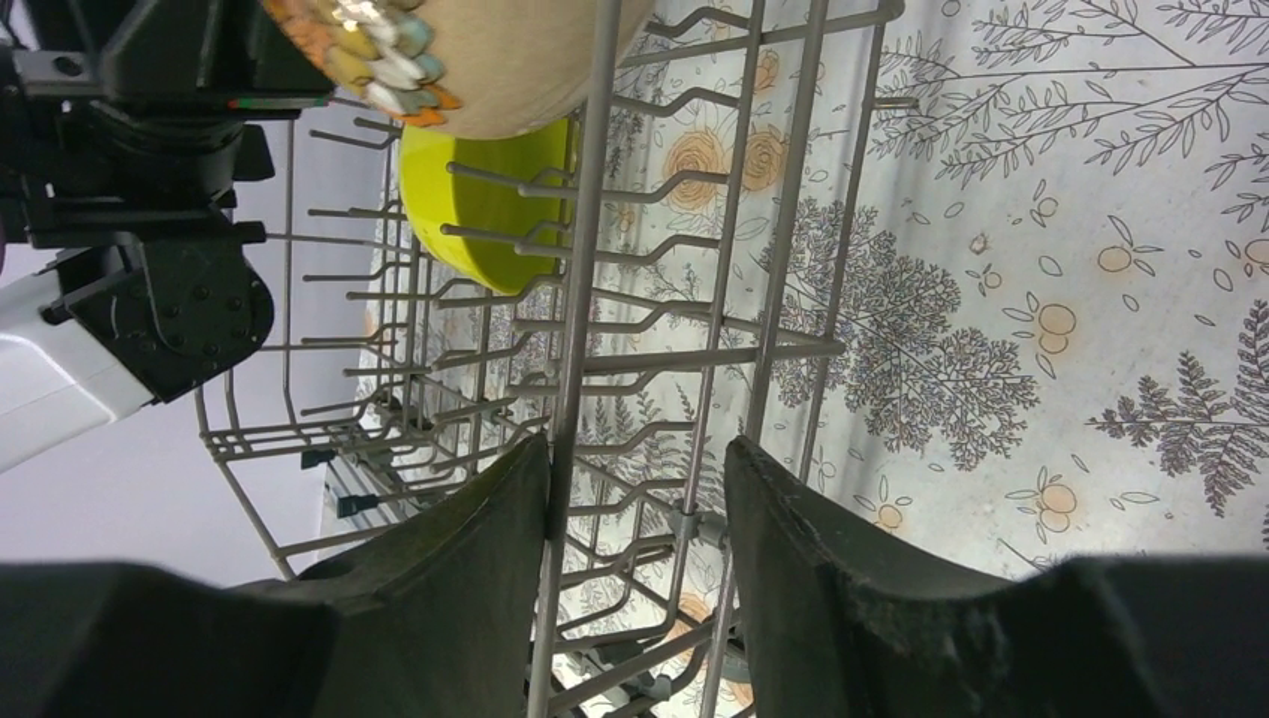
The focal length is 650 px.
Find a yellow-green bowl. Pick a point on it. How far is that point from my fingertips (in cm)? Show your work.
Where the fingertips would meet: pixel (637, 446), depth: about 14.9 cm
Yellow-green bowl: pixel (451, 201), depth: about 27.2 cm
Ahead = object depth - fingertip depth = 27.2 - 14.9 = 12.3 cm
Right of the fingertips: about -7.9 cm
Down from the fingertips: about -8.8 cm
Distance = sqrt(ahead^2 + right^2 + down^2) = sqrt(12.3^2 + (-7.9)^2 + (-8.8)^2) = 17.1 cm
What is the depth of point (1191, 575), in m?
0.03
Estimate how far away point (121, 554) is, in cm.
63.4
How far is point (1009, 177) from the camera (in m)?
0.22
